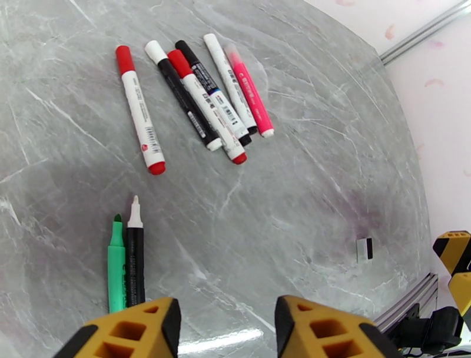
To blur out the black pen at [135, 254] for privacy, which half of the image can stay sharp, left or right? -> right
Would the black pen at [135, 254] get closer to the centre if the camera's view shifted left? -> yes
